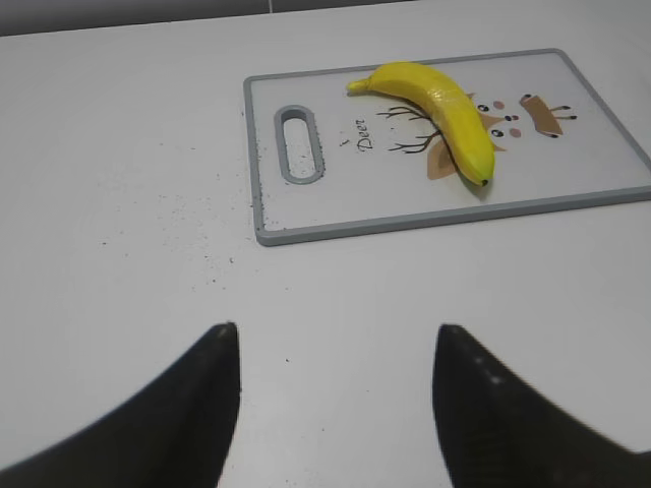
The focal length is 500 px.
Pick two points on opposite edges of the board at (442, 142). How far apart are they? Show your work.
True span ≈ 35.5 cm
Opposite edges: (249, 162), (622, 125)
Apparent span = sqrt((622 - 249)^2 + (162 - 125)^2) = 375 px
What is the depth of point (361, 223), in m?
0.415
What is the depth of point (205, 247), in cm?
41.1
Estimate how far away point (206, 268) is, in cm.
39.8
